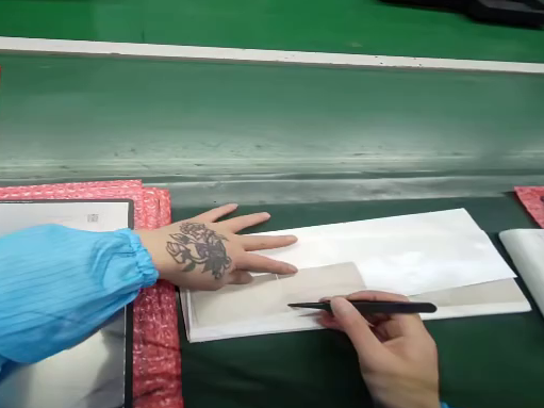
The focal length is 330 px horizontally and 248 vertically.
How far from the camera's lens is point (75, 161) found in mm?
344

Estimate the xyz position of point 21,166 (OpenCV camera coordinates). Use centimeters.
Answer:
(-28.4, -5.2, 32.0)

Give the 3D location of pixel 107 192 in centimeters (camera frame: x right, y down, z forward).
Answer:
(-15.8, -1.3, 29.8)

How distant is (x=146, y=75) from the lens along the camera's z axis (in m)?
0.43

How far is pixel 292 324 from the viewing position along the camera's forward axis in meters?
0.35

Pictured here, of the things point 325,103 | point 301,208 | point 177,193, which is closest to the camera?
point 177,193

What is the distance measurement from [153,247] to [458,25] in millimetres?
968

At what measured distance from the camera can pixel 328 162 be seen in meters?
0.47

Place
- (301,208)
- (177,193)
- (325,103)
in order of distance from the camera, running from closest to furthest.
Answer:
(177,193), (301,208), (325,103)

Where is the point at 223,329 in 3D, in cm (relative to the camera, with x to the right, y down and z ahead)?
(-4.6, 14.6, 31.8)

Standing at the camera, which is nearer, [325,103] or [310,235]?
[310,235]

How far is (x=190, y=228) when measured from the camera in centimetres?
29.7

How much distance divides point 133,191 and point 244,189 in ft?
0.45

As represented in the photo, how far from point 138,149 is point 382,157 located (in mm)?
343

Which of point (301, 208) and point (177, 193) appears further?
point (301, 208)

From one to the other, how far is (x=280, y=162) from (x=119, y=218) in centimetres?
23.5

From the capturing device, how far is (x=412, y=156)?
54.3 centimetres

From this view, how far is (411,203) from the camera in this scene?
474mm

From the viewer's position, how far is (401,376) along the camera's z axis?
30.1cm

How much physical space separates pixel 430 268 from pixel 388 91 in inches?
14.71

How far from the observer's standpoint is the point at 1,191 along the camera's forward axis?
259mm

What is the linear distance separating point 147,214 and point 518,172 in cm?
55.5
